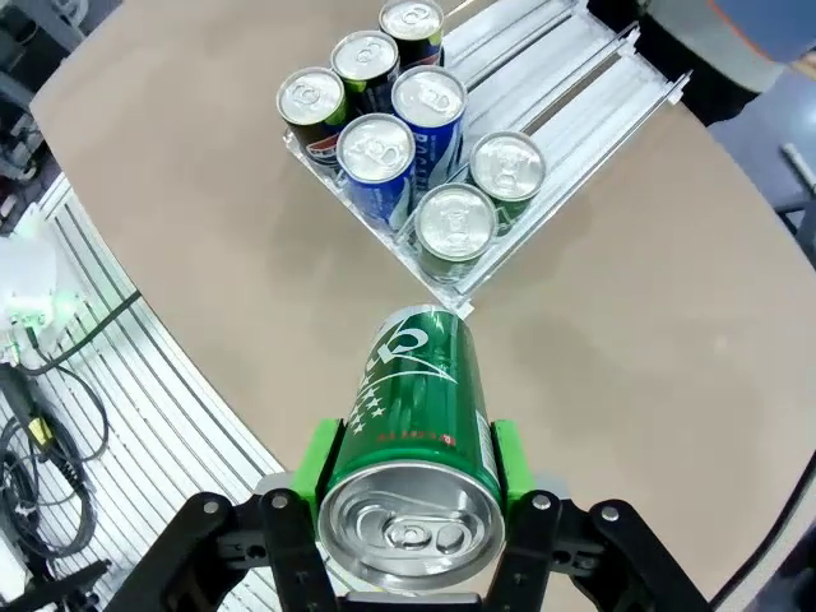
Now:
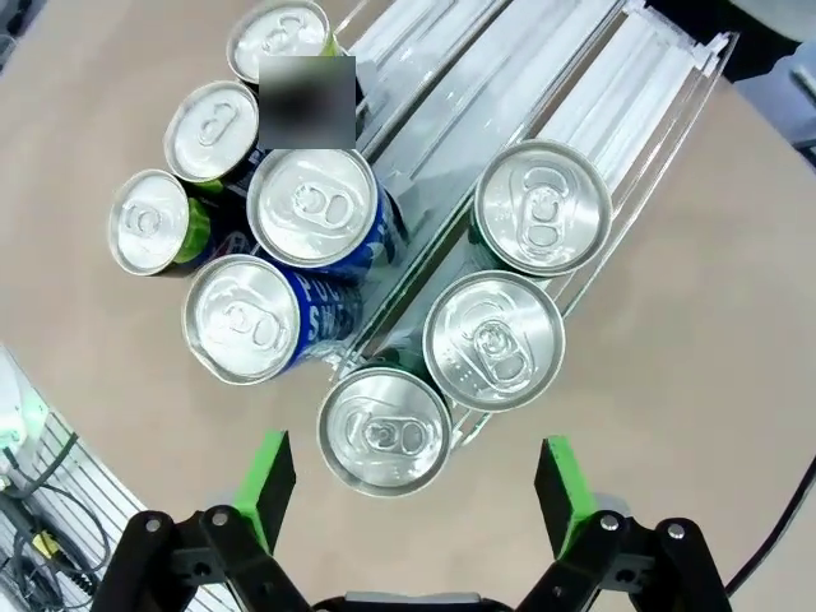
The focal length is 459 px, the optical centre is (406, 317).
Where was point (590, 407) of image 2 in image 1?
[567, 307]
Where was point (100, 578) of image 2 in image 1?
[88, 474]
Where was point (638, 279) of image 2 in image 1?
[606, 225]
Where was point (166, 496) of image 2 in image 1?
[213, 346]
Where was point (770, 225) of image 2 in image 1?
[710, 209]
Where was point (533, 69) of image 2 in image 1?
[551, 81]
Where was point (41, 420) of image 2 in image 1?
[72, 309]
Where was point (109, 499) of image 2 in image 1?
[122, 388]
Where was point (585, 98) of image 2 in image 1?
[583, 104]
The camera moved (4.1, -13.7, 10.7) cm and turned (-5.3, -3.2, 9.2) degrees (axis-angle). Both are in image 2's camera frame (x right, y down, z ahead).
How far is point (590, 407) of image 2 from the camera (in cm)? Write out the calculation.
Same point in image 1: (567, 307)
Lens distortion: too large to triangulate
Depth by eye ≈ 29.9 cm
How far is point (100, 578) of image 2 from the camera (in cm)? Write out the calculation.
Same point in image 1: (88, 474)
Lens distortion: too large to triangulate
Depth by eye ≈ 49.9 cm
